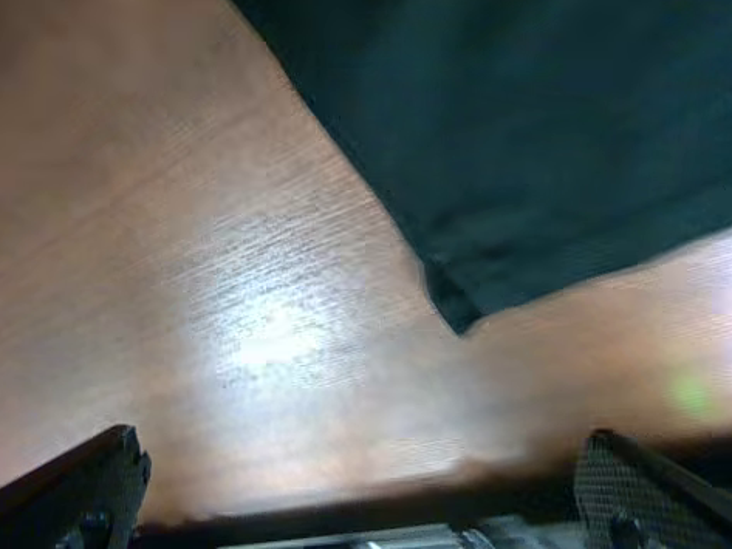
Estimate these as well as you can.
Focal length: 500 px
**Question:** Would the jaws have to travel up or down in the wrist-cam image to be aimed directly at the black garment @ <567, 126>? Use a full sentence.
**Answer:** In the camera picture, the vertical way to aim at the black garment @ <567, 126> is up.

**Question:** Must the end effector translate rightward to align with the black garment @ <567, 126>? Answer yes or no.
**Answer:** Yes.

**Question:** if the hand moves 1.6 inches straight ahead, does it still fall short of the black garment @ <567, 126>
Answer yes or no.
**Answer:** Yes.

